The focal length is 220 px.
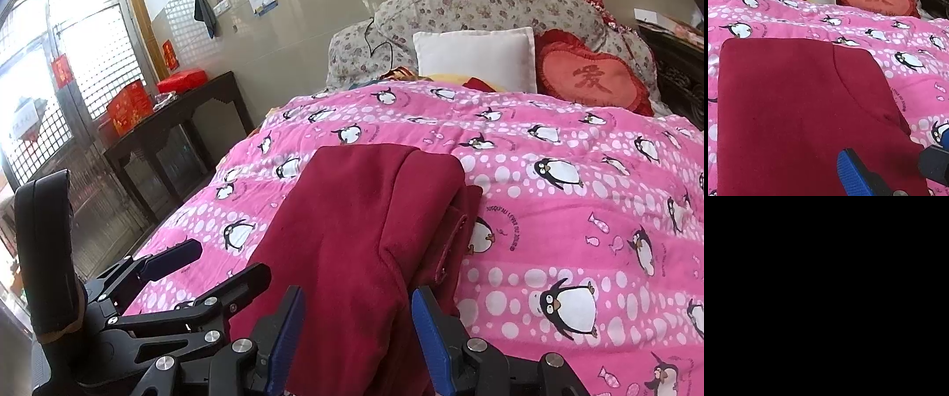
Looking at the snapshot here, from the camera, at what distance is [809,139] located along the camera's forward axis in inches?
7.09

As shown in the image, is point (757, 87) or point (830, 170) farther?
point (757, 87)

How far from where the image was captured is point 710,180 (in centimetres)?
17.4

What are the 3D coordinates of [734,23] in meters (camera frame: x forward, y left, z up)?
(0.325, 0.150, 0.126)

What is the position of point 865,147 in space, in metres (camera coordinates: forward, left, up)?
(0.172, -0.031, -0.038)

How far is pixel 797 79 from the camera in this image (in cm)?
22.2

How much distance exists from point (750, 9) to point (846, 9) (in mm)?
311

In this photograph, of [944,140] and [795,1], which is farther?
[795,1]

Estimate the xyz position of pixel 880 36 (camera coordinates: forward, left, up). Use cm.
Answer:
(46.2, -12.0, 13.0)

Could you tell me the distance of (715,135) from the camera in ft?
0.698

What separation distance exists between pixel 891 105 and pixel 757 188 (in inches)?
5.50

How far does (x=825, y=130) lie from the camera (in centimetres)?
18.7

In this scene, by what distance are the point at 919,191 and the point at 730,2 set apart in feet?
1.443

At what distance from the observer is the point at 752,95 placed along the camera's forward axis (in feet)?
0.643

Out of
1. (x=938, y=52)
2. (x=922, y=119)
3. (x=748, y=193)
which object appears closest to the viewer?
(x=748, y=193)

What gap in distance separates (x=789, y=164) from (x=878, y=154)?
0.069 meters

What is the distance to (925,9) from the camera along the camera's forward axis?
1250mm

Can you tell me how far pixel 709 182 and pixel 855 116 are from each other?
148 millimetres

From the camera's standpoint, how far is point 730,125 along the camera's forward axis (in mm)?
170

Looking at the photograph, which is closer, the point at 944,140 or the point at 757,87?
the point at 944,140

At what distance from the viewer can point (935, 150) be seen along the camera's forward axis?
0.112 m

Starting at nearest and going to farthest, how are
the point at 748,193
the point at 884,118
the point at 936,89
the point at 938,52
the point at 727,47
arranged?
1. the point at 748,193
2. the point at 884,118
3. the point at 727,47
4. the point at 936,89
5. the point at 938,52

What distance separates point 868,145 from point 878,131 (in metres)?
0.015
